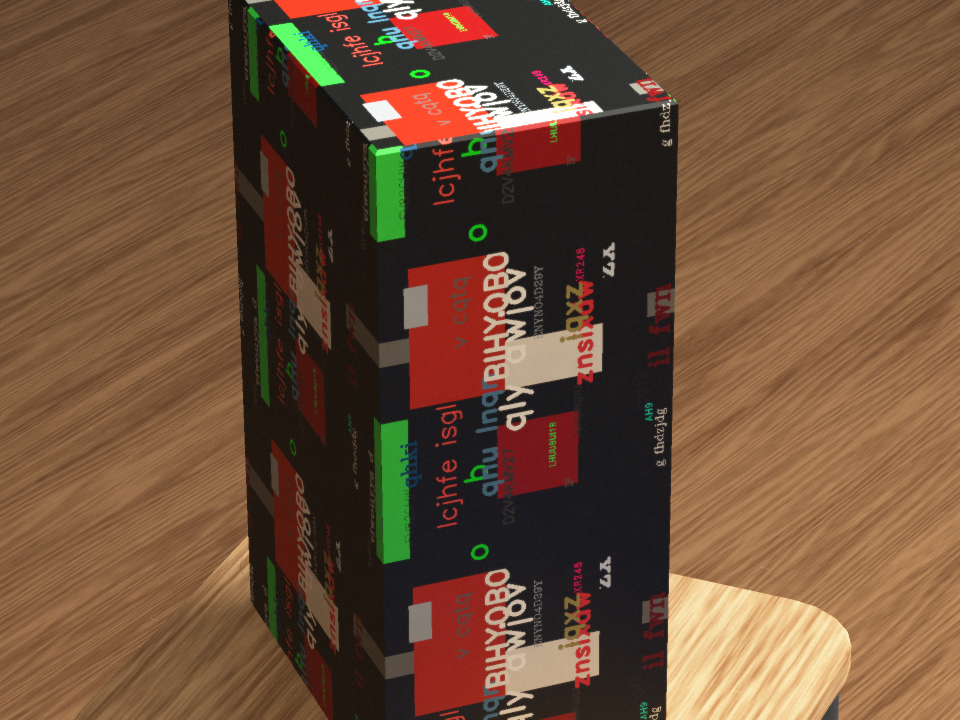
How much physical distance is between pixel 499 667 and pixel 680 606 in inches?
3.61

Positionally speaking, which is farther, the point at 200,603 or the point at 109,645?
the point at 109,645

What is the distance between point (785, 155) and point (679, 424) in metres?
0.24

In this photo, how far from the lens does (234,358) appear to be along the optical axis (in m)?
1.52

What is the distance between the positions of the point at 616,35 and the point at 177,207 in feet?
0.84

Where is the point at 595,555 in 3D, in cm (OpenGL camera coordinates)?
(2.5, -4.2, -84.7)

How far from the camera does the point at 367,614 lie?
84.4 cm

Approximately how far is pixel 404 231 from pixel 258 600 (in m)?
0.16

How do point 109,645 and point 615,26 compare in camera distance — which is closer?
point 109,645

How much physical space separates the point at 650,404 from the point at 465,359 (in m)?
0.05

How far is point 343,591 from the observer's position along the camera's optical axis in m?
0.86

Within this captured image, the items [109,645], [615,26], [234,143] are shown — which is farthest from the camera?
[615,26]

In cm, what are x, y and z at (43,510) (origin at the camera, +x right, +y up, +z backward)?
(-15.6, -5.4, -141.8)

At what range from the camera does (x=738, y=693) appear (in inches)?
35.34

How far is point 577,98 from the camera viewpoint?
804 mm

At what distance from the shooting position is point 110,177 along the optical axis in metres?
1.66

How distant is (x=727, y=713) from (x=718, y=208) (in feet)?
2.48

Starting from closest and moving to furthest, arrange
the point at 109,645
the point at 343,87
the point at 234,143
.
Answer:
1. the point at 343,87
2. the point at 234,143
3. the point at 109,645

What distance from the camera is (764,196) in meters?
1.64

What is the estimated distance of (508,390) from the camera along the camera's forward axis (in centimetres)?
81.9

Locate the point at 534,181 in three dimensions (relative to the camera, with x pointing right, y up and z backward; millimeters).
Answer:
(11, 36, -799)

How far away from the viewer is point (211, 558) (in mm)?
1388
